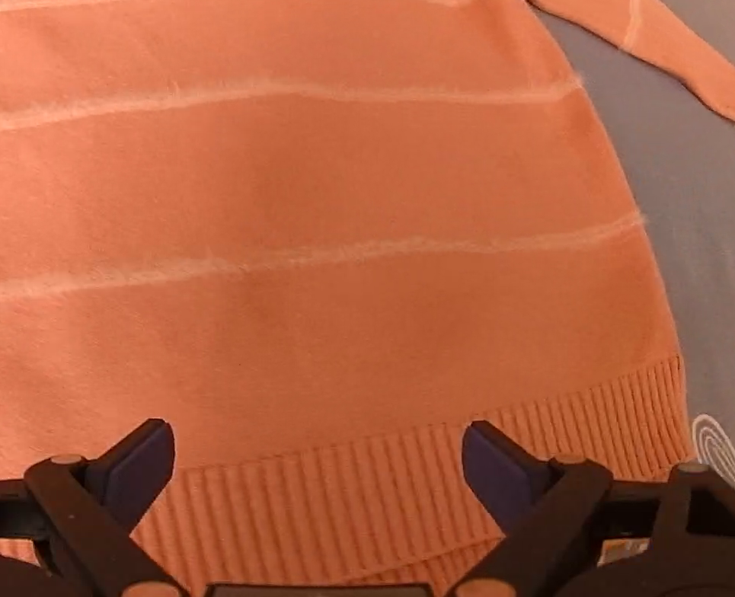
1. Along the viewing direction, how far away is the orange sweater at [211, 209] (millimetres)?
The orange sweater at [211, 209] sits about 215 mm away.
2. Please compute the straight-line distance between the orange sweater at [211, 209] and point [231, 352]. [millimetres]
approx 59 mm
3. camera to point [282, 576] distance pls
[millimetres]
About 171 mm from the camera.
